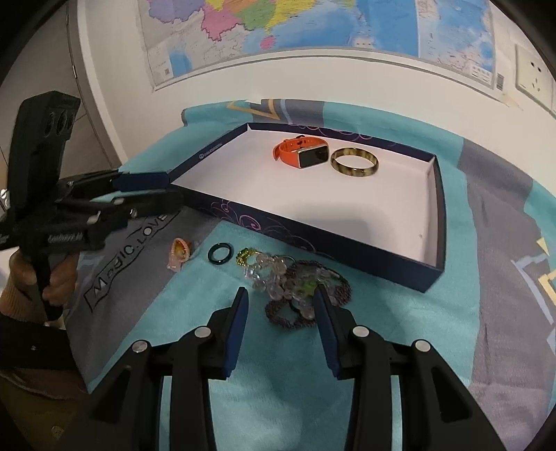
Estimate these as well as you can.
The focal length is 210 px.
- Work out how far pixel (165, 141) is from the camera's viewpoint. Report lengths in inches. Digits only.
= 17.2
- Please estimate how far pixel (320, 65) lies from pixel (108, 263). Report lengths in inches. Digits only.
= 17.2
- Pixel (251, 191) from pixel (152, 262), distance? Report lengths in inches. Digits only.
= 5.1
- distance camera pixel (408, 308)
Report lengths in inches. Digits only.
= 5.0
